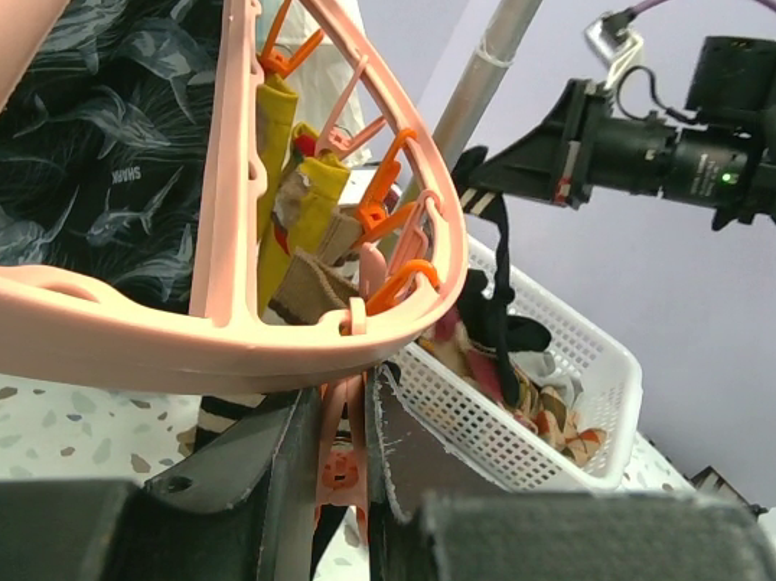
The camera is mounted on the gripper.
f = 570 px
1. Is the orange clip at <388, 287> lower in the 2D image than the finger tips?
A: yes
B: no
B
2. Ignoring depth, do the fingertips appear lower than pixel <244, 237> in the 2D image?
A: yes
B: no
A
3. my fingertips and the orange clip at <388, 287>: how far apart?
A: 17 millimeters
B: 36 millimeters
B
